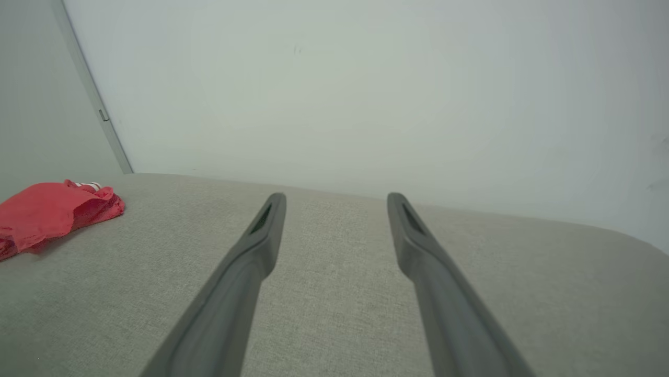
Now determine: the garment near (x=49, y=212) or the point at (x=416, y=339), which is farther from the camera?
garment near (x=49, y=212)
Now determine: the point at (x=65, y=261) or the point at (x=238, y=17), which is farther from the camera?
point at (x=238, y=17)
Now determine: the point at (x=330, y=111) or the point at (x=79, y=278), which is farther from the camera?
point at (x=330, y=111)
How far is the point at (x=416, y=80) from where the picture was taken (millimetres)? Leave out the unit.
502
Guess how far the point at (x=589, y=103) is from the lens. (Unit: millimetres) Leave out the unit.
448
